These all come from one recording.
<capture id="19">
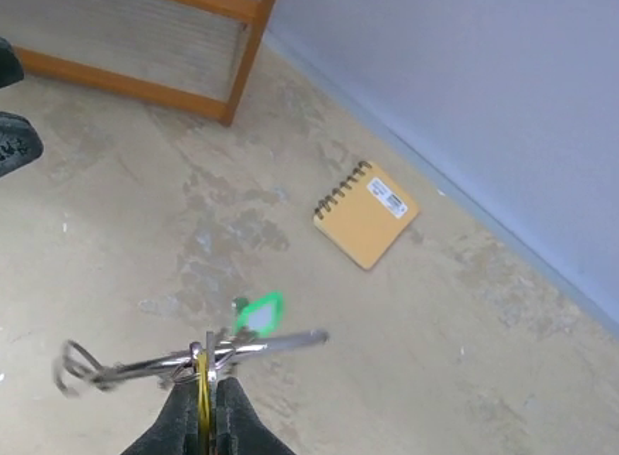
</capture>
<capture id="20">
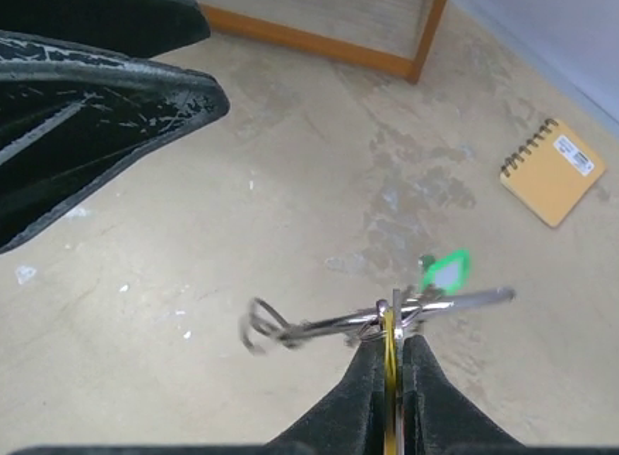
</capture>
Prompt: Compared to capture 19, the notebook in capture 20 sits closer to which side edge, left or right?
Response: Right.

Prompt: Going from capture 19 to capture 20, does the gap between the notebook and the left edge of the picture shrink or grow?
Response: Grow.

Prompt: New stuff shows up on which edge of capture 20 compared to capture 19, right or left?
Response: Left.

